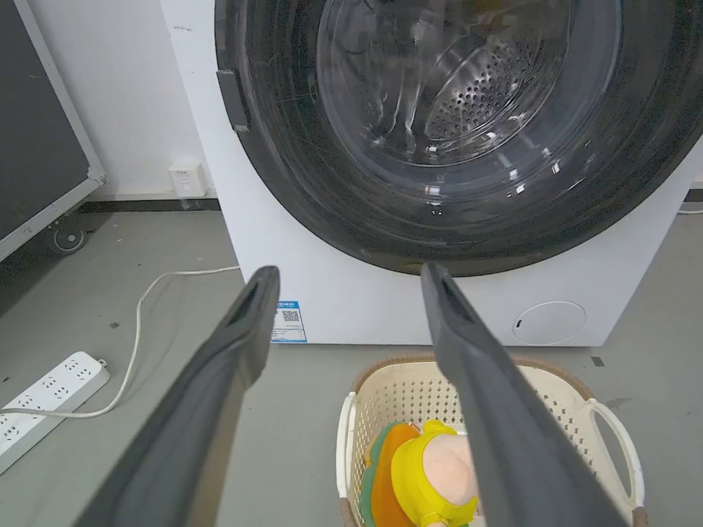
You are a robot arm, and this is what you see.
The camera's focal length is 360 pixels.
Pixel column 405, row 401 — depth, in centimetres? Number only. 50.9
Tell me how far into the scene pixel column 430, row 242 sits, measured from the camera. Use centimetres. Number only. 44.1
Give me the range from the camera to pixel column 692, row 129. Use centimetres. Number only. 32.3
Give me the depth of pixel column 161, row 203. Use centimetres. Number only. 115.8
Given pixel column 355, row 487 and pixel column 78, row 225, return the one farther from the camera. pixel column 78, row 225
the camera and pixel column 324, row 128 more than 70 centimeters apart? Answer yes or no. no
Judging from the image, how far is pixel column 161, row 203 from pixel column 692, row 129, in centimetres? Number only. 126.5
